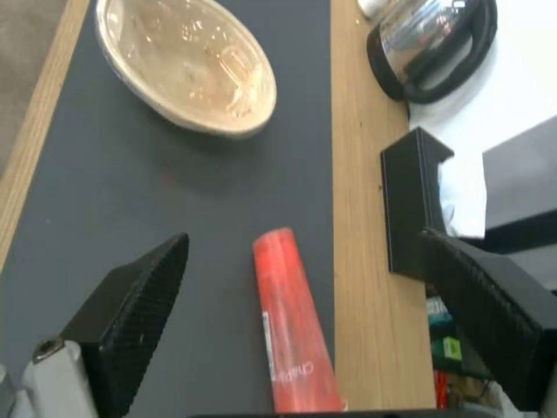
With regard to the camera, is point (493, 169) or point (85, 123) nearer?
point (85, 123)

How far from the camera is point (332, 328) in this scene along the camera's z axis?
445mm

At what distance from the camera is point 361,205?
1.783 feet

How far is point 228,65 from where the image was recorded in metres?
0.397

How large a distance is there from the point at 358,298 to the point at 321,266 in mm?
87

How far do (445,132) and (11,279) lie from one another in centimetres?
74.0

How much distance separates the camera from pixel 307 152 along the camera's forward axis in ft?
1.624

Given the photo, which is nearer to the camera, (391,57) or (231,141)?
(231,141)

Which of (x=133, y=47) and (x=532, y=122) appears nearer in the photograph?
(x=133, y=47)

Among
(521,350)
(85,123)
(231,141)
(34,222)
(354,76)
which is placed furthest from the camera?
(354,76)

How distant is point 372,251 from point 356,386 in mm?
182

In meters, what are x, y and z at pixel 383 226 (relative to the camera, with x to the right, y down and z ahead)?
(0.205, 0.024, 0.567)

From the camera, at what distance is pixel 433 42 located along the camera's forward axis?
0.576m

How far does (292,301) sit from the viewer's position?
0.340m

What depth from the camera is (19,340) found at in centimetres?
25.2

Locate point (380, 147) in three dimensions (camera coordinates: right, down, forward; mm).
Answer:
(217, -103, 618)

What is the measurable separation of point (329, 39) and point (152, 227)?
470 millimetres

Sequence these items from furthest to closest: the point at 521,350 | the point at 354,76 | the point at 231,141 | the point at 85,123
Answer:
the point at 354,76 > the point at 231,141 > the point at 85,123 > the point at 521,350

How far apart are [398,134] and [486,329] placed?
64.0 cm

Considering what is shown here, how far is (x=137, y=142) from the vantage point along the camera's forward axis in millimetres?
346

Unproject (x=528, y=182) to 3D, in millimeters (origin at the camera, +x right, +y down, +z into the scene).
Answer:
(490, -41, 555)

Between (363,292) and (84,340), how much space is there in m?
0.477

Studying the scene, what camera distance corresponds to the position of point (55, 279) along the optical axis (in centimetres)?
27.5
